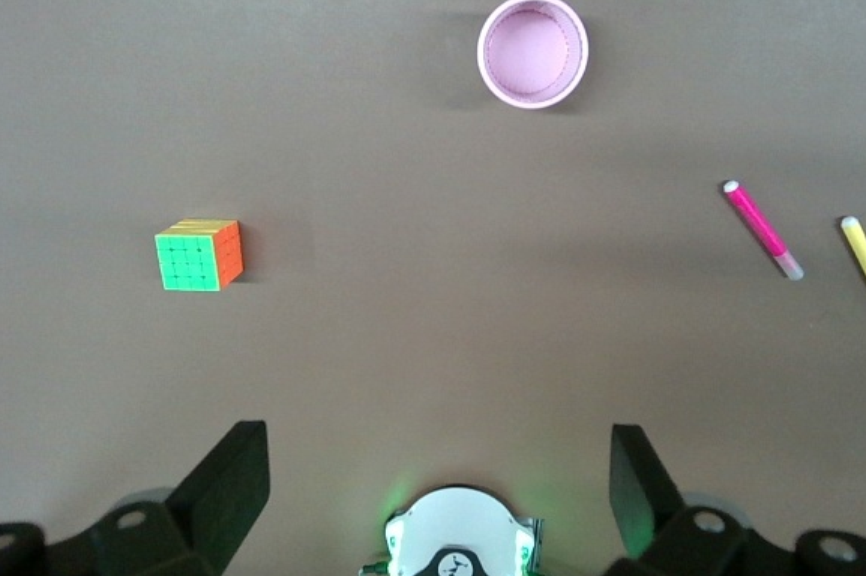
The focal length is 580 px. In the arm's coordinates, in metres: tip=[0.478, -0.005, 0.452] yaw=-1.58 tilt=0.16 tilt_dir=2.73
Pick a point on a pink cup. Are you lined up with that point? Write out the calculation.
Pink cup: at (487, 53)
Going straight down, the gripper lands at: (493, 196)
Offset right in the picture ≈ -0.002 m
Offset up in the picture ≈ 0.139 m
Picture right, in the arm's axes = (cos(yaw), sin(yaw)) = (cos(-1.58), sin(-1.58)) = (-0.009, -1.000)
Picture up, in the arm's axes = (-sin(yaw), cos(yaw)) = (1.000, -0.009)
Move = offset right × picture right + offset up × picture up = -0.002 × (-0.009, -1.000) + 0.139 × (1.000, -0.009) = (0.139, 0.001) m
New position = tip + move = (0.478, -0.005) + (0.139, 0.001) = (0.617, -0.004) m
Length of the move = √(0.139² + 0.001²) = 0.139 m
Lined up (within 0.02 m)? 0.139 ≥ 0.02, so no
